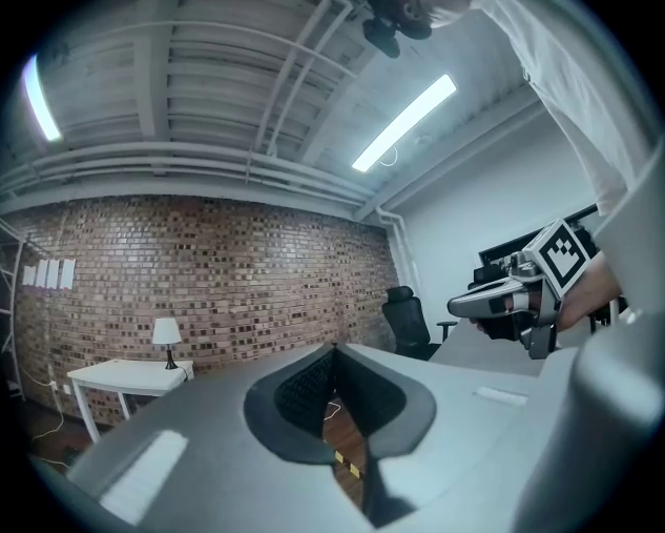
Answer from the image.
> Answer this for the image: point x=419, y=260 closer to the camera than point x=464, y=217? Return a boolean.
False
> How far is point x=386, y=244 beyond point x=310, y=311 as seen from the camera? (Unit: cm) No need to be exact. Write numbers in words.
One hundred nineteen centimetres
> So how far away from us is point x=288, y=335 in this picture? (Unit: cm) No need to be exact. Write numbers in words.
One hundred fifty centimetres
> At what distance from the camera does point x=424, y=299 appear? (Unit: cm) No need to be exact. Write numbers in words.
Two hundred twenty-nine centimetres
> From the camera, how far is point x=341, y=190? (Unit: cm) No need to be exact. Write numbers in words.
Two hundred five centimetres
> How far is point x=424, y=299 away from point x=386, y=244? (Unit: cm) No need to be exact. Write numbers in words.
One hundred twenty-one centimetres
